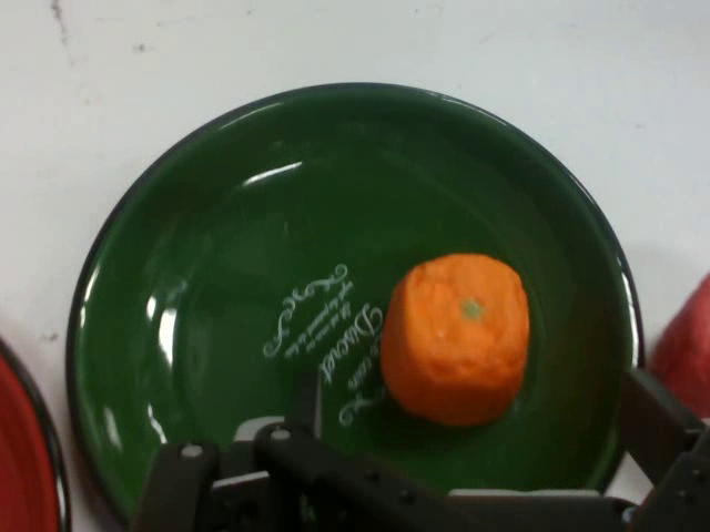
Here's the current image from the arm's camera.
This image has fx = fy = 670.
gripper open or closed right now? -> Looks open
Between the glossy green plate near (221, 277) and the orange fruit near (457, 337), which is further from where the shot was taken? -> glossy green plate
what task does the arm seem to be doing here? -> Seemingly picking or placing toy fruit
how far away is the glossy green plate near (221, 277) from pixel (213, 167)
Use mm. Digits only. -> 49
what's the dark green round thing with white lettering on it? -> It's a glossy green plate with a dark rim.
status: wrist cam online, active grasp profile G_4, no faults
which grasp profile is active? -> G_4
